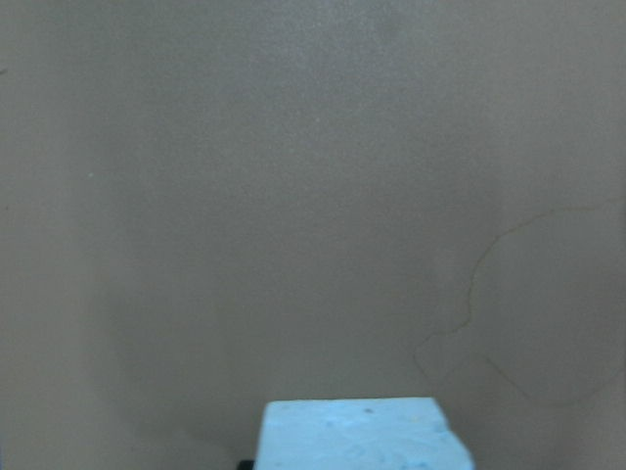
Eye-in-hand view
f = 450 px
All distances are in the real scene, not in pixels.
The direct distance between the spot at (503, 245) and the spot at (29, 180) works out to 16.7 centimeters.
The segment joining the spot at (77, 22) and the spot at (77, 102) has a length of 2.7 centimeters.
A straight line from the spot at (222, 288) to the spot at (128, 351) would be 4.0 centimeters long.
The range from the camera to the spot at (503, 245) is 15.9 centimeters.
